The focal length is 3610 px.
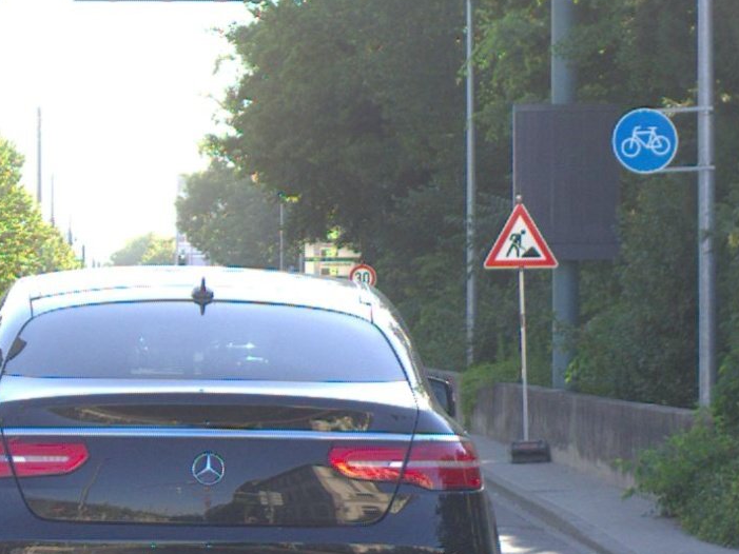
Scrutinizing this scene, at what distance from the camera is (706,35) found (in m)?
36.5

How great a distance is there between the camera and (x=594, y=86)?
44.9 meters

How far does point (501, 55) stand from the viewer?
171ft

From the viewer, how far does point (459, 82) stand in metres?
63.8

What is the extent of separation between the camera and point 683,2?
37881 millimetres

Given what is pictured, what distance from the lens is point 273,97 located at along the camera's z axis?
79200mm

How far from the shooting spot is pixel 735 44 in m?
33.8

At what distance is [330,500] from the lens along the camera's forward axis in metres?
10.8

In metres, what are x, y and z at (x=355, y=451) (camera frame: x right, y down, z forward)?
(-0.04, 0.52, 10.85)

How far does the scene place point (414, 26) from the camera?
6364 cm
